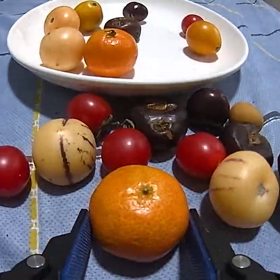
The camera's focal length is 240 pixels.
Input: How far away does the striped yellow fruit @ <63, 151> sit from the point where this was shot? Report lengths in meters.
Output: 0.125 meters
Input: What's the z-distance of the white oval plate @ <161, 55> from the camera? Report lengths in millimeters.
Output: 234 millimeters
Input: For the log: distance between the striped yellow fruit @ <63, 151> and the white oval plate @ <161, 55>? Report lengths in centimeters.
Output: 16.2 centimeters
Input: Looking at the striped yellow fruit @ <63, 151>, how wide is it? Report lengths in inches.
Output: 1.5 inches
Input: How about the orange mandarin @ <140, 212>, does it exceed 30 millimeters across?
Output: yes
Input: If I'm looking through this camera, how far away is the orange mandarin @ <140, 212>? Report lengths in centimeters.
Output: 9.7 centimeters
